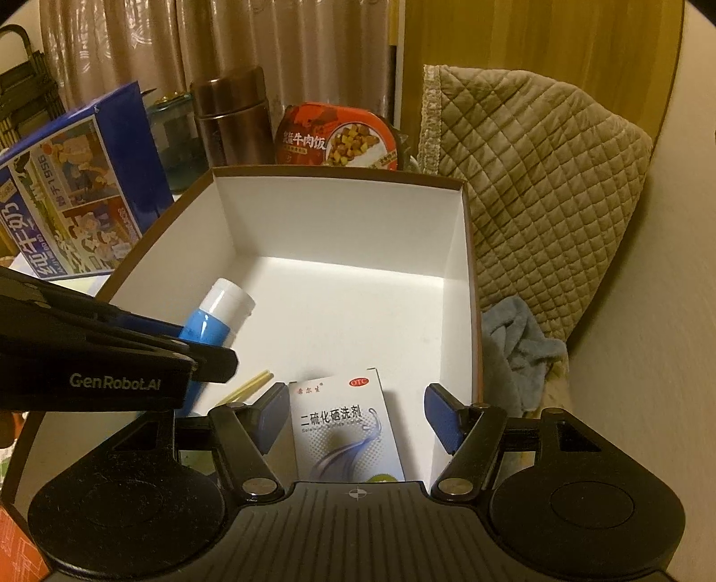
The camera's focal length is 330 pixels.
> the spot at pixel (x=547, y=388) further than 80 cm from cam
No
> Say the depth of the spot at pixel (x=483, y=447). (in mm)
72
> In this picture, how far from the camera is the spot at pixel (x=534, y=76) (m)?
0.348
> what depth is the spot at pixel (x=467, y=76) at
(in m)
0.360
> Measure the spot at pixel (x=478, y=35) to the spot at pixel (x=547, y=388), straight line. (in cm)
65.4
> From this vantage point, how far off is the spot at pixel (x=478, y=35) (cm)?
34.2
